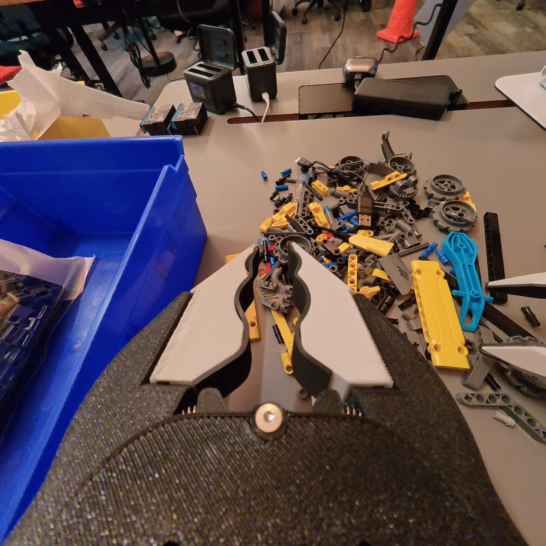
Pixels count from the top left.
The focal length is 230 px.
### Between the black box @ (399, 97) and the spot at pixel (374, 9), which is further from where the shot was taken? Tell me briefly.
the spot at pixel (374, 9)

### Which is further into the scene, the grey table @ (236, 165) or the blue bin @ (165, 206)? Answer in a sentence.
The grey table is deeper.

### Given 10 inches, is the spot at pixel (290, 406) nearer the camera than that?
yep

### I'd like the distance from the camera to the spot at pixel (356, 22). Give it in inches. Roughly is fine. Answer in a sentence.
It's 102 inches away.

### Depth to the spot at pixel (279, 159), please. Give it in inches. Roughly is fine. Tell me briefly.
Close to 12 inches.

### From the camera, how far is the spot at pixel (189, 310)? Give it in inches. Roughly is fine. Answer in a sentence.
The spot at pixel (189, 310) sits about 3 inches away.

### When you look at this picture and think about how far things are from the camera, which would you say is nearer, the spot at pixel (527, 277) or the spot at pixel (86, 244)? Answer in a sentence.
The spot at pixel (527, 277) is closer.

